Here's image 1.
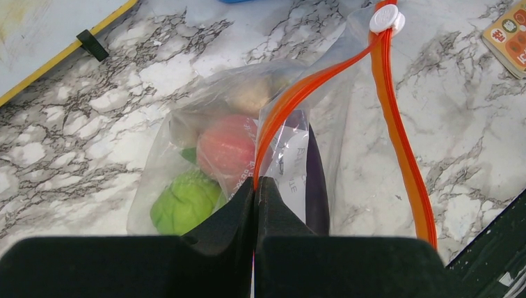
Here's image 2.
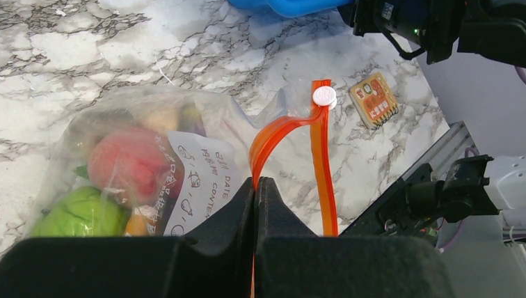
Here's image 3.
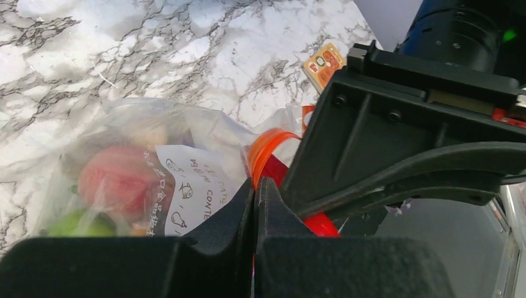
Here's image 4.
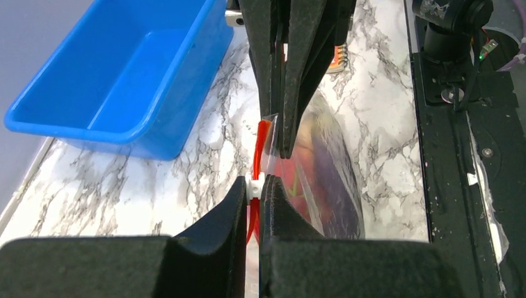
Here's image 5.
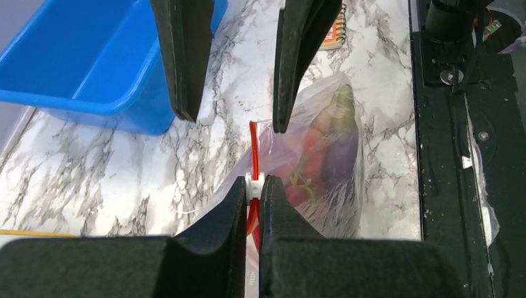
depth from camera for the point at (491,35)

The depth is 0.433 meters.

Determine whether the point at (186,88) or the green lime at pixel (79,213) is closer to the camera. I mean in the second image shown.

The nearer one is the green lime at pixel (79,213).

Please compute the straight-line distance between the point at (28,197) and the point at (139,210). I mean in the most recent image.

About 0.223 meters apart.

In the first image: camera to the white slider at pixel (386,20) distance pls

0.146 meters or so.

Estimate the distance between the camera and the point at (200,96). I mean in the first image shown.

Around 0.337 meters.

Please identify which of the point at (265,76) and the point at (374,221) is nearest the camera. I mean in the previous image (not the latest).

Closer: the point at (265,76)

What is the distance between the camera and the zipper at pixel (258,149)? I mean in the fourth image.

It's 0.147 meters away.

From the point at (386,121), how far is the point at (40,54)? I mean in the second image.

They're about 0.519 meters apart.

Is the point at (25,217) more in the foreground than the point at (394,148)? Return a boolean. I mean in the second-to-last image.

false

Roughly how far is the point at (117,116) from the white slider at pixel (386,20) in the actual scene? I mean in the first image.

Close to 0.281 meters.

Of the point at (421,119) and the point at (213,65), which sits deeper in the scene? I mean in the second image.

The point at (421,119), I'd say.

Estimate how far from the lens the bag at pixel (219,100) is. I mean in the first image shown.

0.334 meters from the camera.

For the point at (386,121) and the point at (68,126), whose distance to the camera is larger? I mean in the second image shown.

The point at (386,121) is further.

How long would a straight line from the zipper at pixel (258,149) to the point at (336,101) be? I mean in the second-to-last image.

My estimate is 0.367 meters.

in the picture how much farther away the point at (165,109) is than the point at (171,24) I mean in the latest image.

I'd say 0.366 meters.

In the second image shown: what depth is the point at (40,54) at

Maybe 0.303 meters.

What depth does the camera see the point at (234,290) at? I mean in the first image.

Depth: 0.061 meters.

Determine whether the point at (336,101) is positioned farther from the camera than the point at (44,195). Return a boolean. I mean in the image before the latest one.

false

